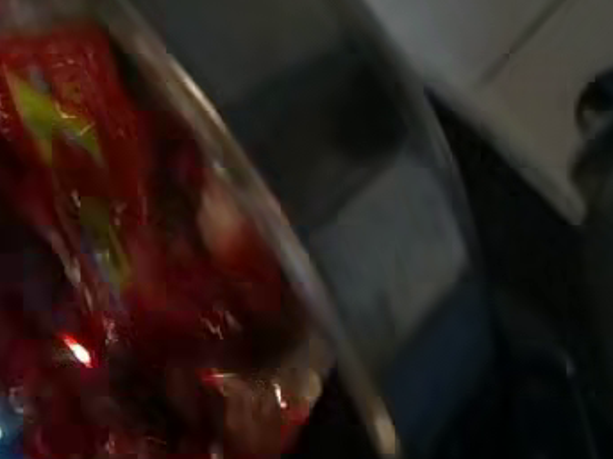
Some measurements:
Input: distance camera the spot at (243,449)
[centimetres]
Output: 16.3 cm
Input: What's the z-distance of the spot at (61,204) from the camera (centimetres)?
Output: 15.5 cm
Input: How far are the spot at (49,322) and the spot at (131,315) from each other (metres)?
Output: 0.023 m
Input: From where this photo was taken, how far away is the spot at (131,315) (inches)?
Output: 6.3 in
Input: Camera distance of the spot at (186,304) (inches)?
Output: 6.0 in
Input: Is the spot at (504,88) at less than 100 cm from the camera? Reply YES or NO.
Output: YES
